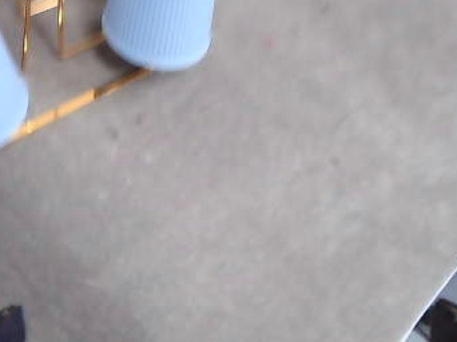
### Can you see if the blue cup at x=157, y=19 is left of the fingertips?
yep

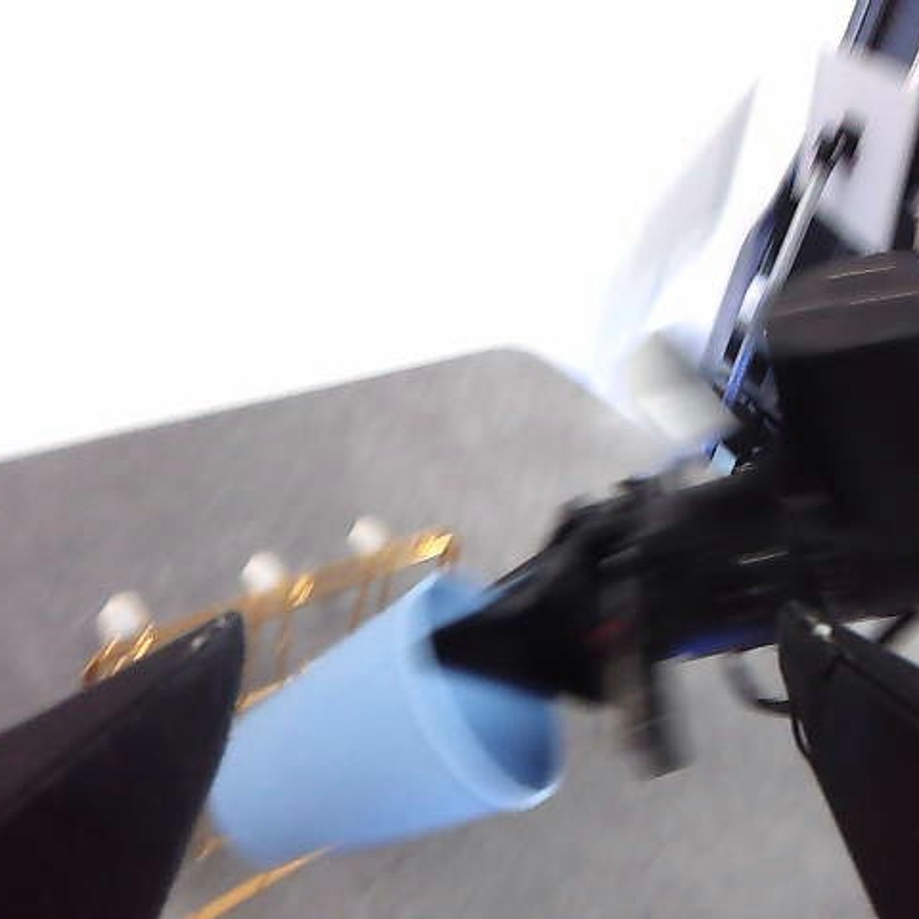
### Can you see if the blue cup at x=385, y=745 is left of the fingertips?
yep

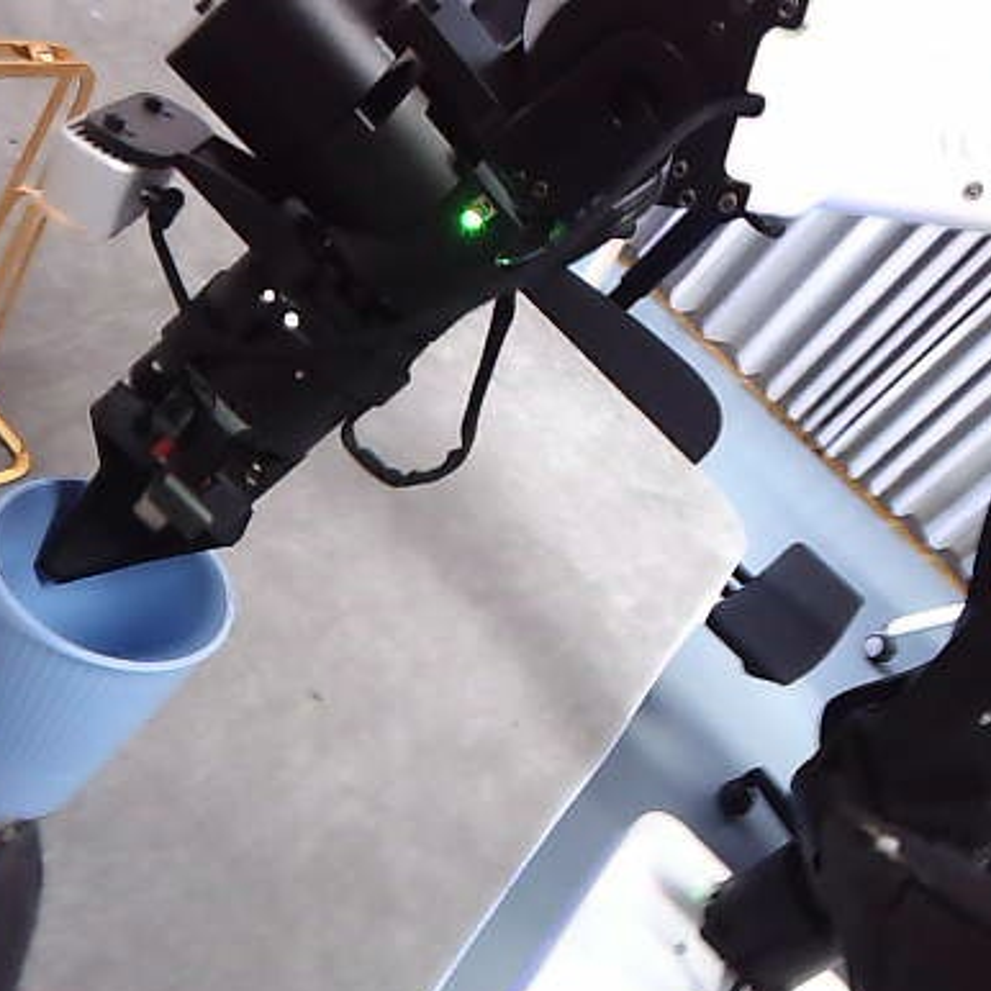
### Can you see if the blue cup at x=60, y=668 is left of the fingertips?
yep

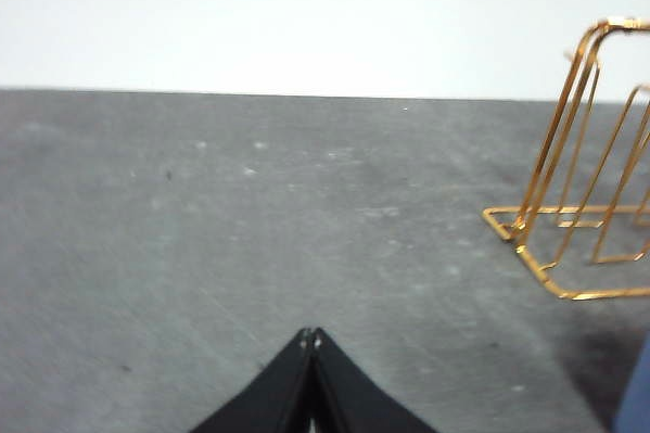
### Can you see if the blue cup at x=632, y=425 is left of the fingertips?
nope

